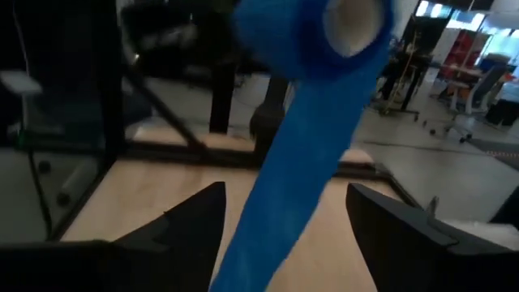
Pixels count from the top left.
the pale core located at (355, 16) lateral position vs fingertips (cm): 2.2 right
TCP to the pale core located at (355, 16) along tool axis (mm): 5
